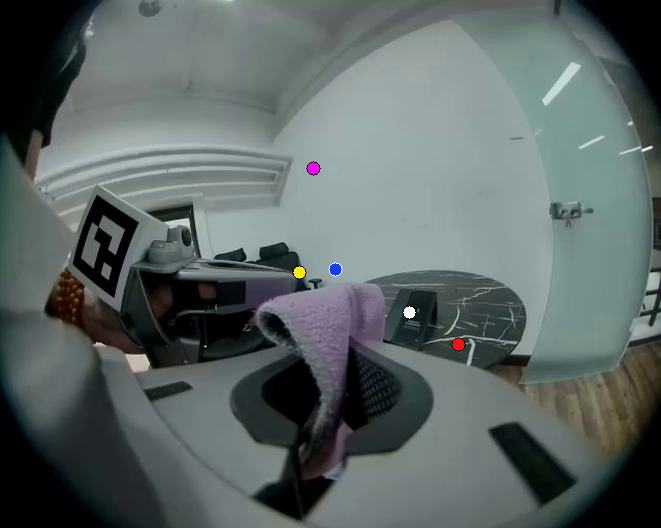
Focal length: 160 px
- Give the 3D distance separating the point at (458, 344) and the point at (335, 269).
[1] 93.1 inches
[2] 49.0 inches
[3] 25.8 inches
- 2
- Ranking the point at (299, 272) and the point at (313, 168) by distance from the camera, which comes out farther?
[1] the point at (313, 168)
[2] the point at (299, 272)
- 2
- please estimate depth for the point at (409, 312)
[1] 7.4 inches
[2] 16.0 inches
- 2
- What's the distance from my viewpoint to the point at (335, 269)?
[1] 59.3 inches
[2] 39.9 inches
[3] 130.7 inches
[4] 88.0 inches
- 1
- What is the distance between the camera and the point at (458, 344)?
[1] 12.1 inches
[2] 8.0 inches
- 1
